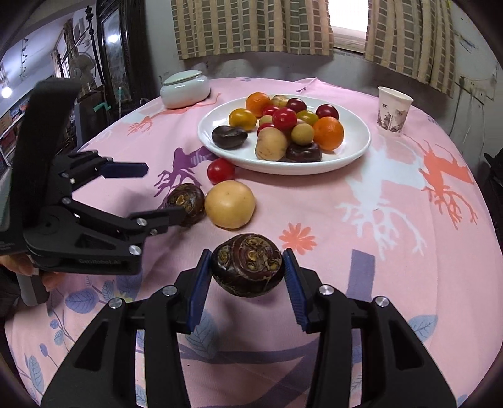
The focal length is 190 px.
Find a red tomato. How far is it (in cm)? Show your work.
Position in the image: (220, 170)
Endpoints: (207, 174), (234, 166)
Apparent size = √((234 - 207)² + (174 - 166)²) = 28 px
Physical size ≈ 3.1 cm
Distance = focal length × physical size / apparent size = 190 × 3.1 / 28 = 21.0 cm
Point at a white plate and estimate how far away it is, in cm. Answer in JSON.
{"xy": [355, 145], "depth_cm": 22.9}
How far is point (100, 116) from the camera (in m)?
1.231
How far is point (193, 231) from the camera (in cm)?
17.7
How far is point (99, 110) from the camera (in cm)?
115.8
